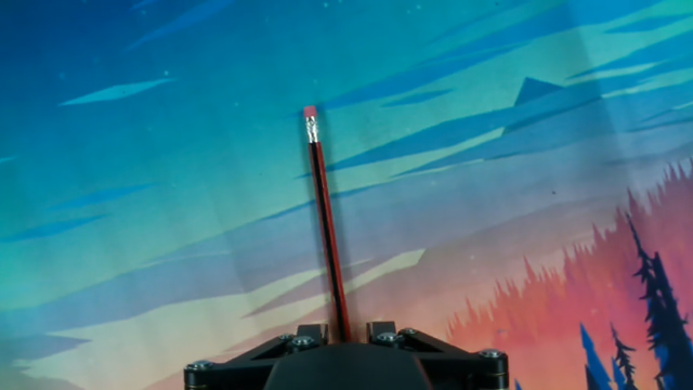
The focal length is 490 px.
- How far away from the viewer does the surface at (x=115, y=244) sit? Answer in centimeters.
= 28.1
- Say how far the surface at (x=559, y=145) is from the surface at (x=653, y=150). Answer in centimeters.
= 5.1
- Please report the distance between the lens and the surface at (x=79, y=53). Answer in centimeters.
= 27.6
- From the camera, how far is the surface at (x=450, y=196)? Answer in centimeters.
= 27.3
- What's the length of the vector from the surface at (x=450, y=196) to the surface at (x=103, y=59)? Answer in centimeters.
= 20.9
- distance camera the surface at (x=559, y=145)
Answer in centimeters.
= 26.8
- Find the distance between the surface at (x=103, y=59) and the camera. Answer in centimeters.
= 27.5
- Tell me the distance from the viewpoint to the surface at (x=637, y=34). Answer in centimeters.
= 26.3
